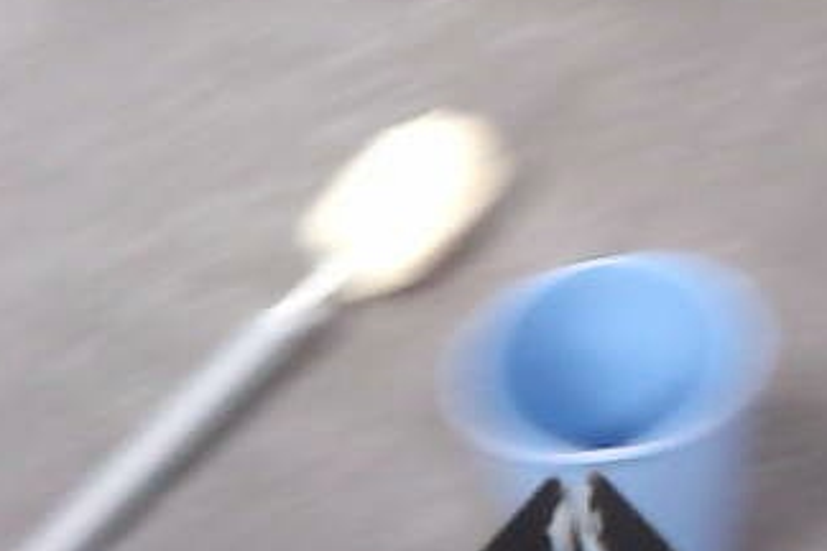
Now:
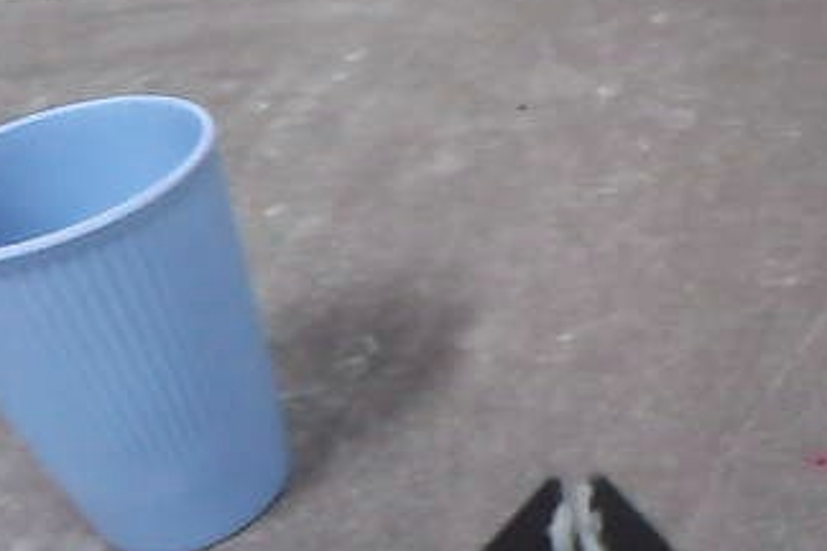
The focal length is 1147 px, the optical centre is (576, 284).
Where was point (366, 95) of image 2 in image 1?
[823, 108]
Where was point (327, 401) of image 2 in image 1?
[775, 495]
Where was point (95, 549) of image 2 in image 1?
out of view
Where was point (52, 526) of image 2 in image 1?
out of view
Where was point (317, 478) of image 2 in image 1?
out of view
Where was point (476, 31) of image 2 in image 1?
out of view
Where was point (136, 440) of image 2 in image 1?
out of view
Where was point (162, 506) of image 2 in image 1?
out of view
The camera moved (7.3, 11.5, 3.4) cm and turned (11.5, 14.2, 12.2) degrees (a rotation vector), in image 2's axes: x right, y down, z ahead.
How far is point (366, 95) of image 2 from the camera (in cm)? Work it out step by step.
In image 1: (823, 108)
Lens distortion: small
Without the rotation = (823, 108) rotated by (-11.5, -14.2, -12.2) degrees = (518, 323)
Shift in y = 323 − 95 = 228 px
Pixels from centre = 323 − 284 = 39 px
Depth = (focal length × move down − pixels from centre × move ahead) / shift = (1147 × 11.5 − 39 × 3.4) / 228 = (13190.5 − 132.6) / 228 = 13057.9 / 228 = 57.3 cm
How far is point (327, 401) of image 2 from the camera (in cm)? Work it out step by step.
In image 1: (775, 495)
Lens distortion: small
Without the rotation = (775, 495) rotated by (-11.5, -14.2, -12.2) degrees = (560, 720)
Shift in y = 720 − 401 = 319 px
Pixels from centre = 720 − 284 = 436 px
Depth = (focal length × move down − pixels from centre × move ahead) / shift = (1147 × 11.5 − 436 × 3.4) / 319 = (13190.5 − 1482.4) / 319 = 11708.1 / 319 = 36.7 cm
